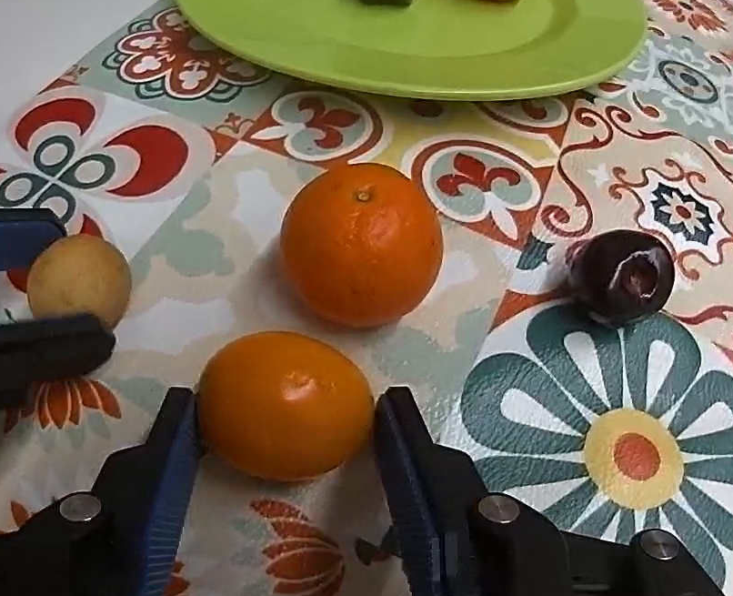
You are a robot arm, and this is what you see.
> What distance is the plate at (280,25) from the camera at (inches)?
8.0in
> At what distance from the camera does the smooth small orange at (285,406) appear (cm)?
10.4cm
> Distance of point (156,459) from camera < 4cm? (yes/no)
No
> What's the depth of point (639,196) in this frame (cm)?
17.4cm
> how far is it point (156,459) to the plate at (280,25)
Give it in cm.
17.8cm
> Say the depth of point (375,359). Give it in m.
0.140m
